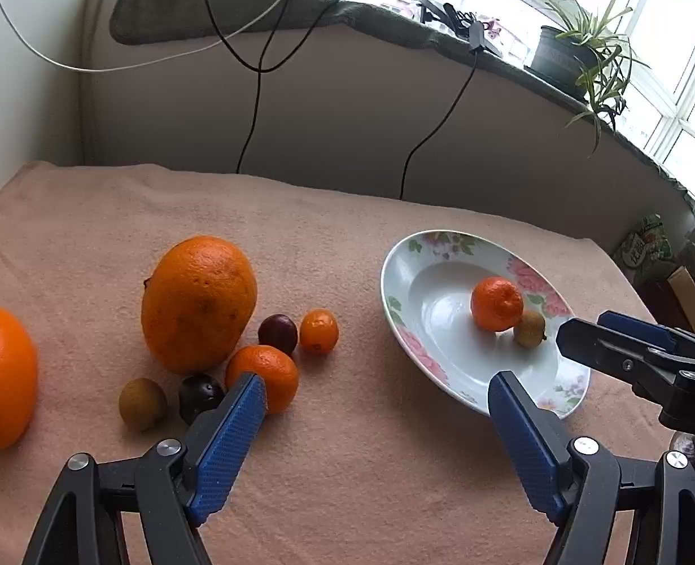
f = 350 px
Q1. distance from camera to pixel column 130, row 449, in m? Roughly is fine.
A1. 0.13 meters.

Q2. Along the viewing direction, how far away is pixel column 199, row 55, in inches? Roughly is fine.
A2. That's 13 inches.

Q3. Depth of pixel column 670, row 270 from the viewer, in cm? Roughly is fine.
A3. Its depth is about 62 centimeters.

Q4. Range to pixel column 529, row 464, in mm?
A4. 71 millimeters, roughly.

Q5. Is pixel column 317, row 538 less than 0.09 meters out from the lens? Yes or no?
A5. No.

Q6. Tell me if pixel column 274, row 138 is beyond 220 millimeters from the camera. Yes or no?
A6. Yes.

